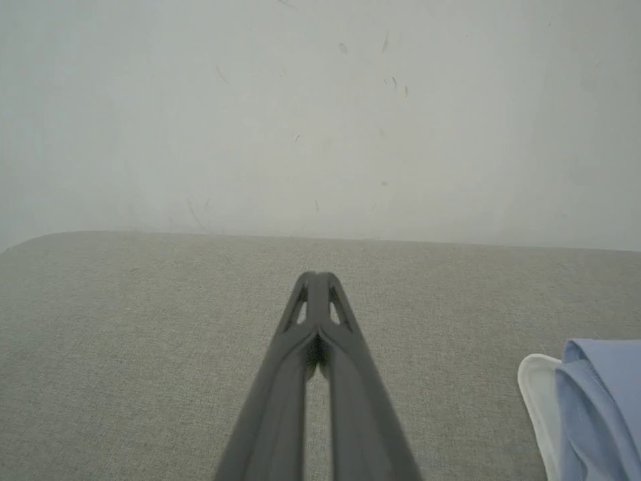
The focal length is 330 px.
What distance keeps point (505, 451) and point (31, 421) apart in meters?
0.353

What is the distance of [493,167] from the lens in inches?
21.93

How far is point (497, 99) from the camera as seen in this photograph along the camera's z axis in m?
0.497

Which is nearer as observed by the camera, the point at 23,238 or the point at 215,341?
the point at 215,341

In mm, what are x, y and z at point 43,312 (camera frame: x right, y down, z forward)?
(-309, 80, 358)

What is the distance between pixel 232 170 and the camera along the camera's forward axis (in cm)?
63.7

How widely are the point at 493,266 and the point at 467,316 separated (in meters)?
0.119

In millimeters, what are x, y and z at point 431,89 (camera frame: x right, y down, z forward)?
(171, -233, 502)

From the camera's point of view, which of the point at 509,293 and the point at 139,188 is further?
the point at 139,188

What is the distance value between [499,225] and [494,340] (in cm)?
38.5

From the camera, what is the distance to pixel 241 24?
49.0cm

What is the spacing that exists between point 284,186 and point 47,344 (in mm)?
432

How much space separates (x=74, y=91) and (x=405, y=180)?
0.634 meters

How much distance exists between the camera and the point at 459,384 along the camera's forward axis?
10.10 inches

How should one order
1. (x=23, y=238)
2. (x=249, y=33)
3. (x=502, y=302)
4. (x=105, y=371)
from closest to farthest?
1. (x=105, y=371)
2. (x=502, y=302)
3. (x=249, y=33)
4. (x=23, y=238)

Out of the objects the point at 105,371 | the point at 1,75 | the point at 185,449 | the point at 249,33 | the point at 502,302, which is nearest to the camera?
the point at 185,449

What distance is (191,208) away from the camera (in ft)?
2.305

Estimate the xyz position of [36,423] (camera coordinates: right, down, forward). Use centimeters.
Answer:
(-22.3, 14.4, 24.7)

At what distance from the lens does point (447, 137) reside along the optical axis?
1.776 ft

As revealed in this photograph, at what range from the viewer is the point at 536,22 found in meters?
0.434

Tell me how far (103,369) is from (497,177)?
2.013 ft

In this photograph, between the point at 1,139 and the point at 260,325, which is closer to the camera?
the point at 260,325

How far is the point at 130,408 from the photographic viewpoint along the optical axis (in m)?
0.254
